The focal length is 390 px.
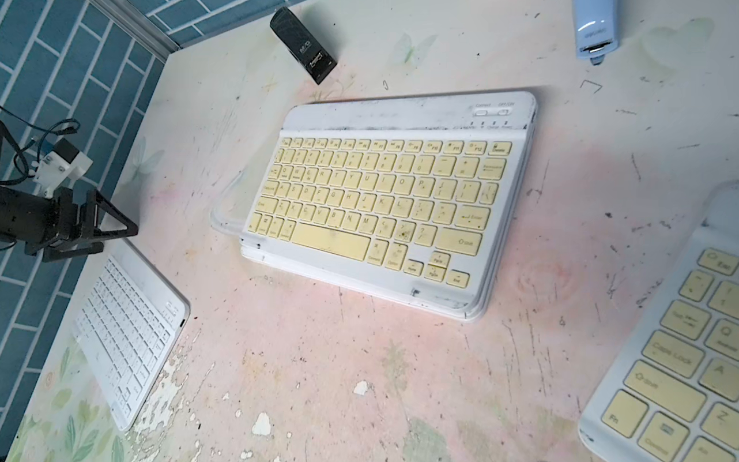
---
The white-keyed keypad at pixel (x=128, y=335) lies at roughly 456 mm from the camera.
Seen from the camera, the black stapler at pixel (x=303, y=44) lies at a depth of 426 mm.
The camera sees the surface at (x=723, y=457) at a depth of 187 mm.
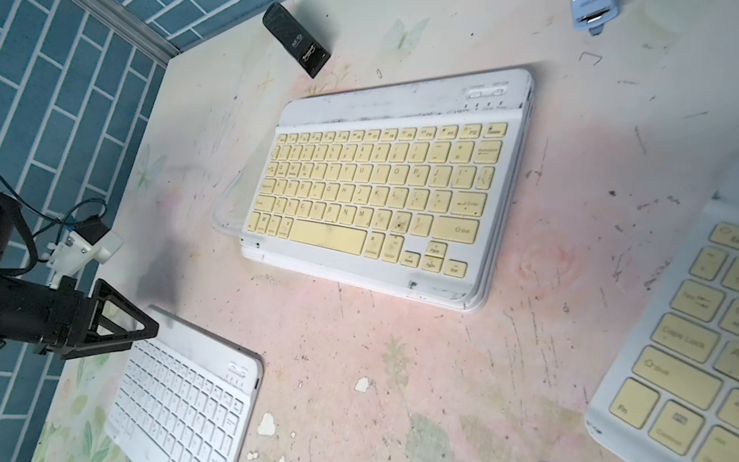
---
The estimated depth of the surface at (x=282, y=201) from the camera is 367 mm.
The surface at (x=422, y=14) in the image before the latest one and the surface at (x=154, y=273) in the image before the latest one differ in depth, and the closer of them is the surface at (x=422, y=14) in the image before the latest one.
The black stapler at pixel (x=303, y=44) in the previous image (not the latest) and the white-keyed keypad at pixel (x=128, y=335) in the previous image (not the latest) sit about 390 mm from each other.
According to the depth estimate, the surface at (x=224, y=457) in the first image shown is 318 mm from the camera.
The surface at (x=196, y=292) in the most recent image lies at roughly 428 mm from the camera.
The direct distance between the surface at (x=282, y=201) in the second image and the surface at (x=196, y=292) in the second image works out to 162 mm.
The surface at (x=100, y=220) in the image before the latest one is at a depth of 505 mm.
